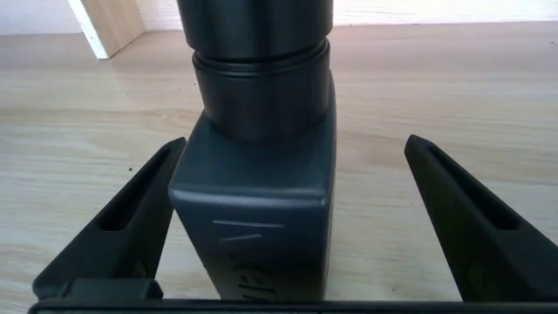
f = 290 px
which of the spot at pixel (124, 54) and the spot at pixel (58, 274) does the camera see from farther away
Of the spot at pixel (124, 54) and the spot at pixel (58, 274), the more remote from the camera is the spot at pixel (124, 54).
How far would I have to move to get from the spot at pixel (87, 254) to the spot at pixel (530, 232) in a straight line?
From the spot at pixel (87, 254) to the spot at pixel (530, 232) it is 112 mm.
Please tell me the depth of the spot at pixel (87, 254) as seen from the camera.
The distance from the camera to the spot at pixel (87, 254) comes out to 68 mm.
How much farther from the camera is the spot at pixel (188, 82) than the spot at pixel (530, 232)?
The distance from the camera to the spot at pixel (188, 82) minus the distance to the spot at pixel (530, 232) comes out to 227 mm.
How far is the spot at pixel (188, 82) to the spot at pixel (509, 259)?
Measured in 3D, the distance from the spot at pixel (188, 82) to the spot at pixel (509, 259) is 297 mm.
